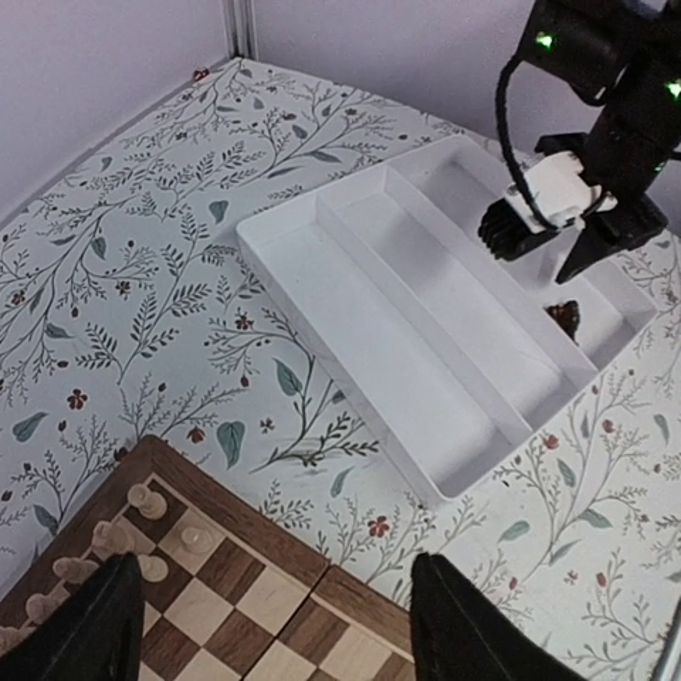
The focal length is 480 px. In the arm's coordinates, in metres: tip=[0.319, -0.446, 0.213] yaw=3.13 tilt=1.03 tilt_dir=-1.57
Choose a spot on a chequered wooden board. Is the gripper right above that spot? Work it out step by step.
Chequered wooden board: at (257, 609)
Spot straight below the gripper: (288, 602)
Offset right in the picture ≈ -0.018 m
Offset up in the picture ≈ -0.004 m
Picture right, in the arm's axes = (cos(yaw), sin(yaw)) = (cos(3.13), sin(3.13)) = (-1.000, 0.012)
Picture up, in the arm's axes = (-sin(yaw), cos(yaw)) = (-0.012, -1.000)
Move = offset right × picture right + offset up × picture up = -0.018 × (-1.000, 0.012) + (-0.004) × (-0.012, -1.000) = (0.018, 0.004) m
New position = tip + move = (0.319, -0.446) + (0.018, 0.004) = (0.337, -0.442) m
Distance to move = √(0.018² + 0.004²) = 0.018 m
Lined up (within 0.02 m)? 0.018 < 0.02, so yes
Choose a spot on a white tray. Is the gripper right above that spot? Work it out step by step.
White tray: at (437, 339)
Spot straight below the gripper: (288, 602)
Offset right in the picture ≈ 0.112 m
Offset up in the picture ≈ 0.174 m
Picture right, in the arm's axes = (cos(yaw), sin(yaw)) = (cos(3.13), sin(3.13)) = (-1.000, 0.012)
Picture up, in the arm's axes = (-sin(yaw), cos(yaw)) = (-0.012, -1.000)
Move = offset right × picture right + offset up × picture up = 0.112 × (-1.000, 0.012) + 0.174 × (-0.012, -1.000) = (-0.114, -0.173) m
New position = tip + move = (0.319, -0.446) + (-0.114, -0.173) = (0.205, -0.619) m
Distance to move = √((-0.114)² + (-0.173)²) = 0.207 m
Lined up (within 0.02 m)? 0.207 ≥ 0.02, so no
